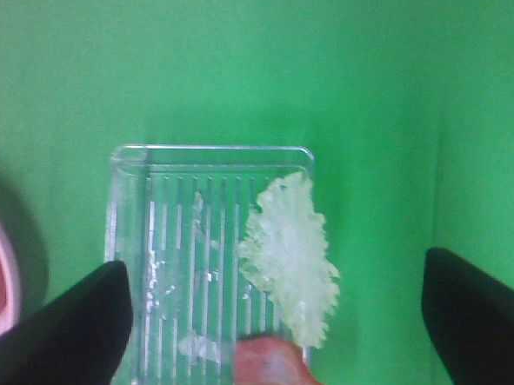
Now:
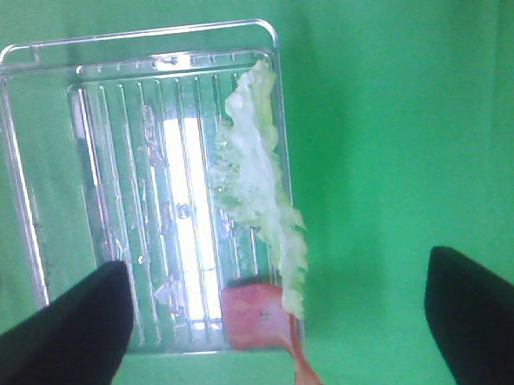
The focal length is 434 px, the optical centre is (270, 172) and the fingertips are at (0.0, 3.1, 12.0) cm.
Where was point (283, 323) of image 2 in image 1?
[282, 370]
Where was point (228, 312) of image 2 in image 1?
[238, 361]
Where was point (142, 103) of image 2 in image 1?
[195, 192]
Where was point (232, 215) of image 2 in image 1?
[251, 280]
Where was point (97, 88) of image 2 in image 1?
[163, 178]
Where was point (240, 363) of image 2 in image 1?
out of view
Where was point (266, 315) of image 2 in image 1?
[268, 364]
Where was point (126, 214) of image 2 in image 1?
[166, 276]
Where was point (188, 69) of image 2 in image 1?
[233, 170]
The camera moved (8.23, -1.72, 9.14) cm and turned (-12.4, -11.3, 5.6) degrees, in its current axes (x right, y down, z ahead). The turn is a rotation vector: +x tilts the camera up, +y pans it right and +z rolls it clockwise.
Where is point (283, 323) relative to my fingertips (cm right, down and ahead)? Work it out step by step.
Match in image 1: (282, 370)
Lens distortion: small
Corrected for the turn = (282, 370) rotated by (12.4, 11.3, -5.6) degrees = (380, 263)
Shift in x = 380 − 283 = 97 px
Pixels from centre = 380 − 270 = 110 px
Depth = (focal length × move right − pixels from centre × move ahead) / shift = (434 × 8.23 − 110 × 9.14) / 97 = (3571.82 − 1005.4) / 97 = 2566.42 / 97 = 26.5 cm
Right of the camera = (x − centre x) × depth / focal length = (283 − 270) × 26.5 / 434 = 0.8 cm
Down from the camera = (y − centre y) × depth / focal length = (323 − 172) × 26.5 / 434 = 9.2 cm
From the fingertips = (right, down, depth) − fingertips = (0.8, 9.2, 26.5) − (0.0, 3.1, 12.0) = (0.8, 6.1, 14.5) cm
Between the fingers? no
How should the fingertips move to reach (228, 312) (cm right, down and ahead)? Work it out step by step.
Match in image 1: (238, 361)
Lens distortion: small
Corrected for the turn = (238, 361) rotated by (12.4, 11.3, -5.6) degrees = (337, 256)
Shift in x = 337 − 228 = 109 px
Pixels from centre = 337 − 270 = 67 px
Depth = (focal length × move right − pixels from centre × move ahead) / shift = (434 × 8.23 − 67 × 9.14) / 109 = (3571.82 − 612.38) / 109 = 2959.44 / 109 = 27.2 cm
Right of the camera = (x − centre x) × depth / focal length = (228 − 270) × 27.2 / 434 = -2.6 cm
Down from the camera = (y − centre y) × depth / focal length = (312 − 172) × 27.2 / 434 = 8.8 cm
From the fingertips = (right, down, depth) − fingertips = (-2.6, 8.8, 27.2) − (0.0, 3.1, 12.0) = (-2.6, 5.7, 15.2) cm
Between the fingers? no
